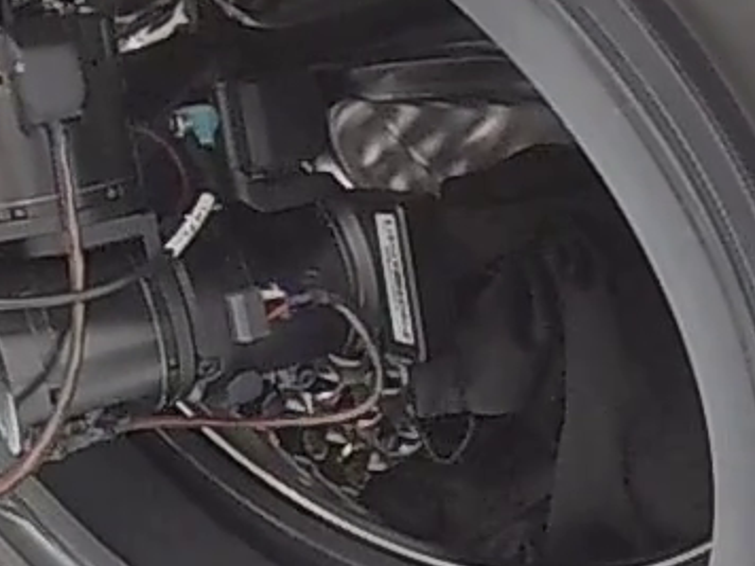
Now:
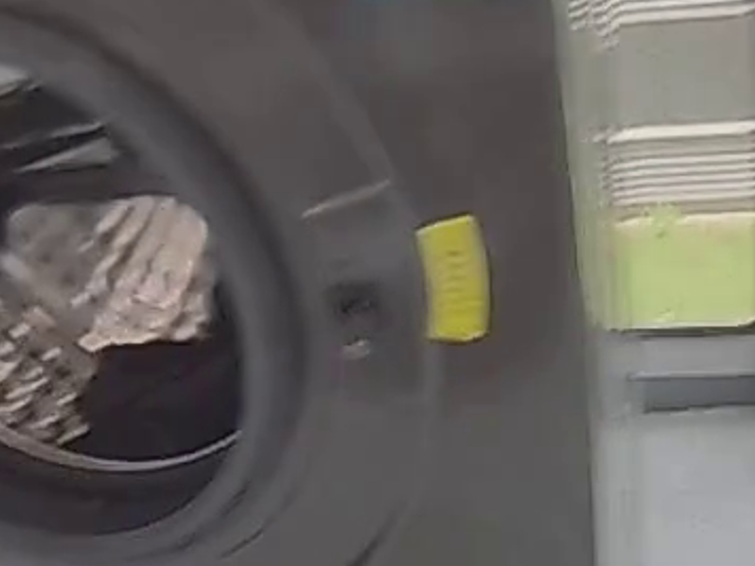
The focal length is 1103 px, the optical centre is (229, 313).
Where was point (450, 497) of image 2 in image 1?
out of view
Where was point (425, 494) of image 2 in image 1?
out of view
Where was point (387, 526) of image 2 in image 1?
out of view
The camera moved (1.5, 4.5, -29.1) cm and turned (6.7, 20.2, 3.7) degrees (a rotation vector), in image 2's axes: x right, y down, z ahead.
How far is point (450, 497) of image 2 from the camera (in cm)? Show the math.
Same point in image 1: out of view, so can't triangulate
Estimated depth: about 50.8 cm
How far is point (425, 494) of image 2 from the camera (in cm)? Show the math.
Same point in image 1: out of view, so can't triangulate
Estimated depth: about 51.3 cm
